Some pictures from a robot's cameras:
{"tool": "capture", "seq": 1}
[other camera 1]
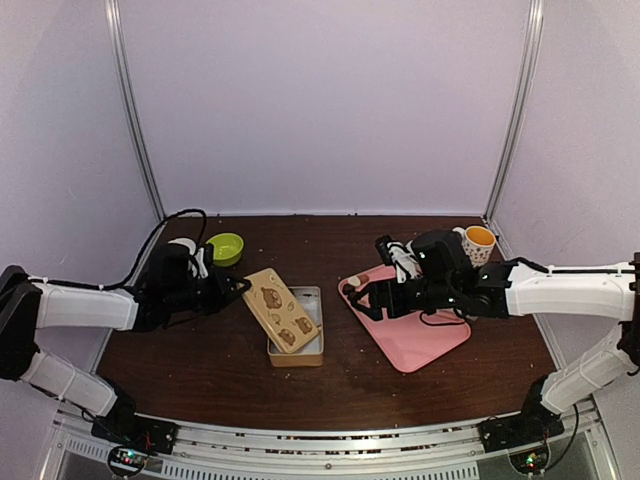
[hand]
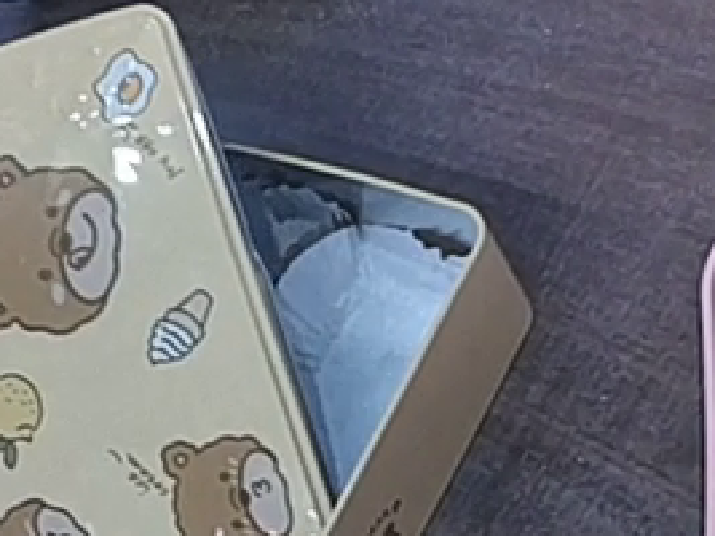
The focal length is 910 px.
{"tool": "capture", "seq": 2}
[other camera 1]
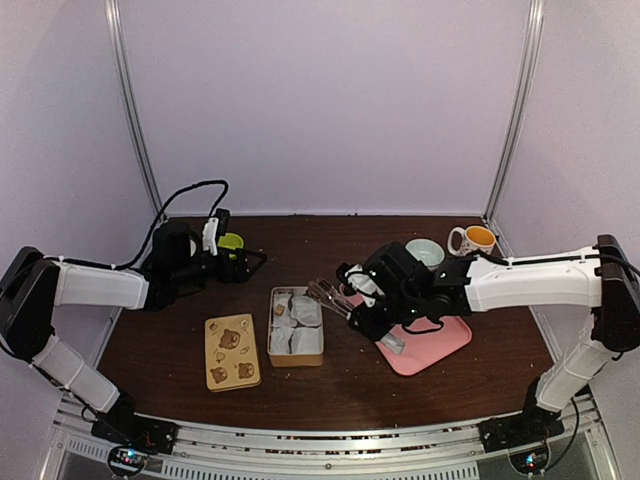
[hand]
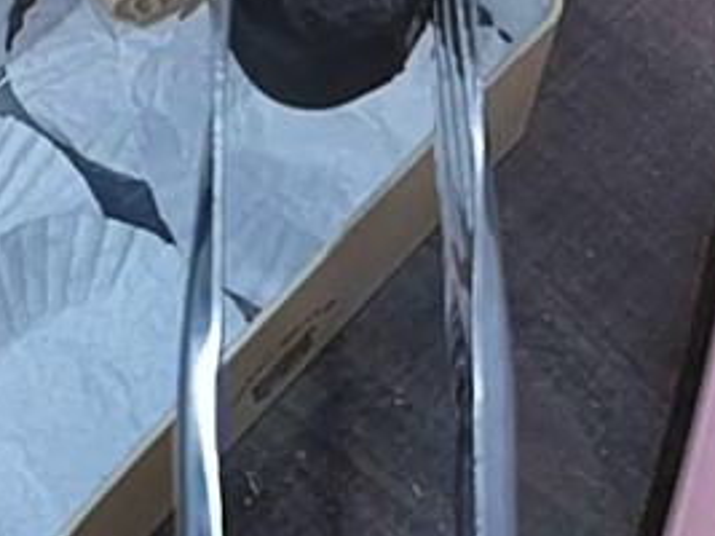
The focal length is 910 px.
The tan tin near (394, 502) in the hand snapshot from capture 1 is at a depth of 0.240m.
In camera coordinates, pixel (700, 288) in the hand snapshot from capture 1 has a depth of 0.262m.
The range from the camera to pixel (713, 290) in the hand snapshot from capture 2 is 0.210m.
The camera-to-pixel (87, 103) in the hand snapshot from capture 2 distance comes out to 0.223m.
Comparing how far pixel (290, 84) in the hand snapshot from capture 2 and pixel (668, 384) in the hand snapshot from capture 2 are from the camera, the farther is pixel (668, 384) in the hand snapshot from capture 2.
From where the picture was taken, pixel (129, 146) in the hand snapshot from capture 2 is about 0.217m away.
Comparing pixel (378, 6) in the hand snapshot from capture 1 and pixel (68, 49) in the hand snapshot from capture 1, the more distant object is pixel (378, 6) in the hand snapshot from capture 1.
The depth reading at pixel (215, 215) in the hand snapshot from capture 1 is 0.256m.
